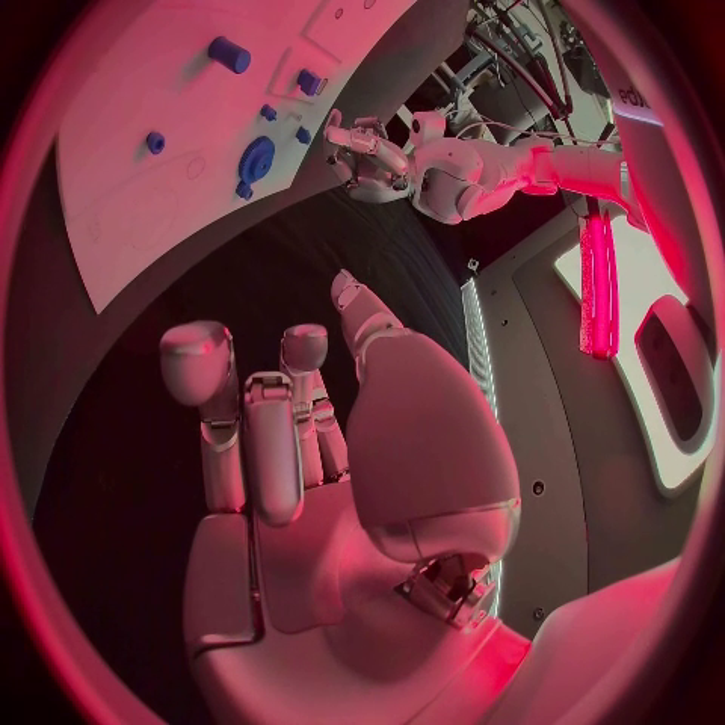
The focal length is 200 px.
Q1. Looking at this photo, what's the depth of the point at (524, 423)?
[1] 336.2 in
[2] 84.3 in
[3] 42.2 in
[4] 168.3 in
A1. 3

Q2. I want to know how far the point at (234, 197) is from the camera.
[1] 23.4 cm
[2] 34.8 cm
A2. 1

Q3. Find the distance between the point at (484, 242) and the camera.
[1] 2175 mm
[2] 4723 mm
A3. 1

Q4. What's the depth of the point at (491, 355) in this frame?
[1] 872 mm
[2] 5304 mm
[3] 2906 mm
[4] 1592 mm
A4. 4

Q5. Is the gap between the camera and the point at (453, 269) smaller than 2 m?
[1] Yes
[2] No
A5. 2

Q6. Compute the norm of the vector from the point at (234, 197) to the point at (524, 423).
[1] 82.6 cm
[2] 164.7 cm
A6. 2

